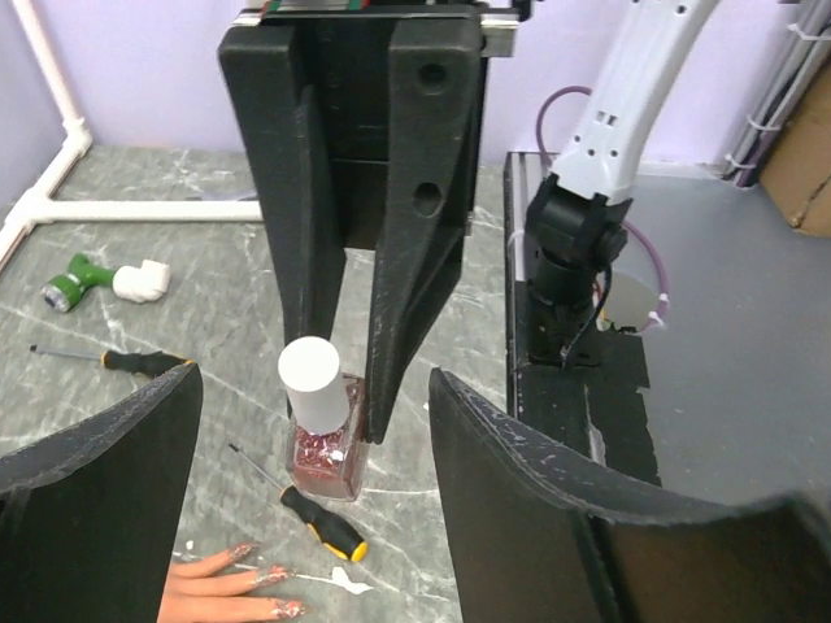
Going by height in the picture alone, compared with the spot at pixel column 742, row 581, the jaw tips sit higher.
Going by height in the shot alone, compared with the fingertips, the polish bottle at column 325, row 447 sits lower.
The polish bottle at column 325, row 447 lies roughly 3 centimeters from the fingertips.
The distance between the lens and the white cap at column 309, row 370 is 14 centimeters.
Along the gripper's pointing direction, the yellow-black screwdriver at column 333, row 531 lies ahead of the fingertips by 6 centimeters.
